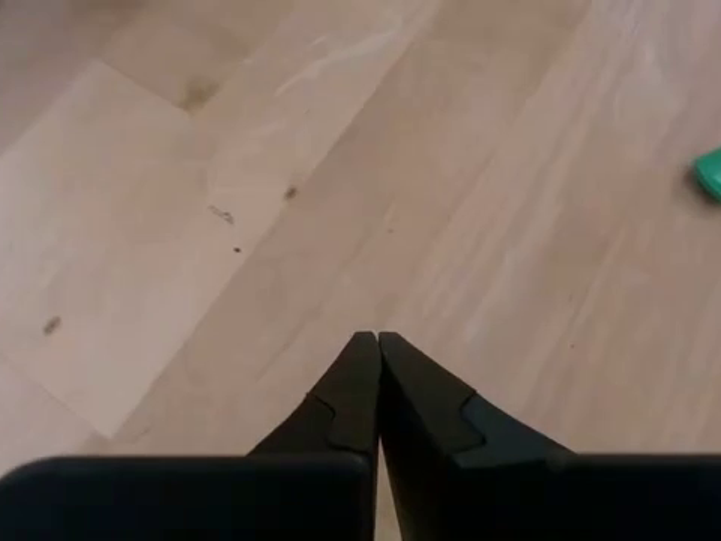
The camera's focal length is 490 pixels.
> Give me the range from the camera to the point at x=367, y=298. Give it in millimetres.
About 151 millimeters
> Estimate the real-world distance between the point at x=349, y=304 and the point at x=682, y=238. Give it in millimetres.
About 111 millimeters
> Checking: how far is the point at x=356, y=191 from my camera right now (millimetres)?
About 162 millimeters
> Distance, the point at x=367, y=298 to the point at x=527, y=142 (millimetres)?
About 79 millimeters
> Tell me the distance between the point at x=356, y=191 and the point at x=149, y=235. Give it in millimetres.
About 69 millimeters
